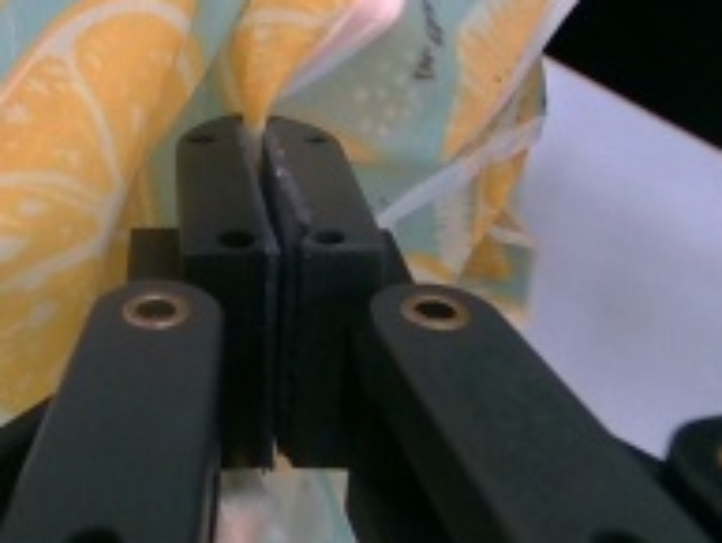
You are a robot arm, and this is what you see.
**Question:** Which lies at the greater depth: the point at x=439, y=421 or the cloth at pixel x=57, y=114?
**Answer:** cloth at pixel x=57, y=114

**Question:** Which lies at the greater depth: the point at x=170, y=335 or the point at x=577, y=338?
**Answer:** point at x=577, y=338

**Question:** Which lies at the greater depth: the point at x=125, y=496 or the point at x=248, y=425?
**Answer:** point at x=248, y=425

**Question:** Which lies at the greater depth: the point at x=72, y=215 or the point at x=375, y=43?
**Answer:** point at x=375, y=43

